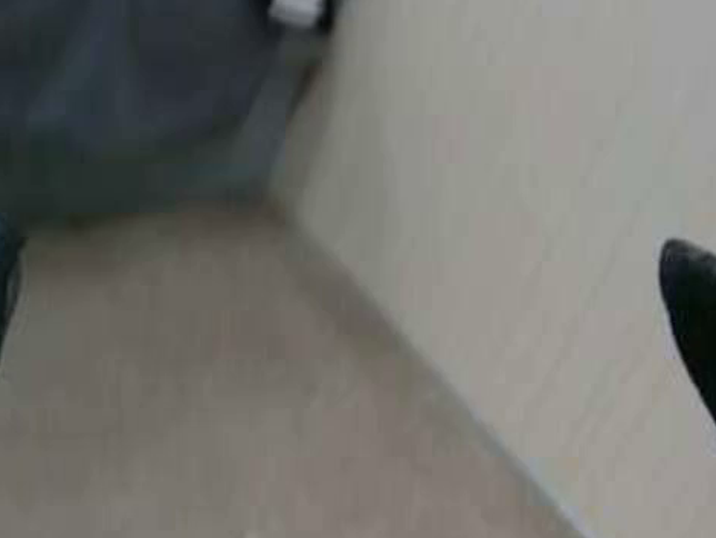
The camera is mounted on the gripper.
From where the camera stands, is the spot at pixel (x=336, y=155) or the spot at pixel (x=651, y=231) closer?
The spot at pixel (x=651, y=231)

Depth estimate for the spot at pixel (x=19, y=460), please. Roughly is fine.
0.56 m

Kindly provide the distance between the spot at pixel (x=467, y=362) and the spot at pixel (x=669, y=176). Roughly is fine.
0.29 m

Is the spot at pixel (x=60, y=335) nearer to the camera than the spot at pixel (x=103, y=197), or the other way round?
The spot at pixel (x=60, y=335)

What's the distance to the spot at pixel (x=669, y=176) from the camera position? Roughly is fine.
0.84 m

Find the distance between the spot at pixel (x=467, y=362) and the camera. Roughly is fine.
0.97 m

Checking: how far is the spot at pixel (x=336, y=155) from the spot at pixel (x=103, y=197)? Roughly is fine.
0.35 m

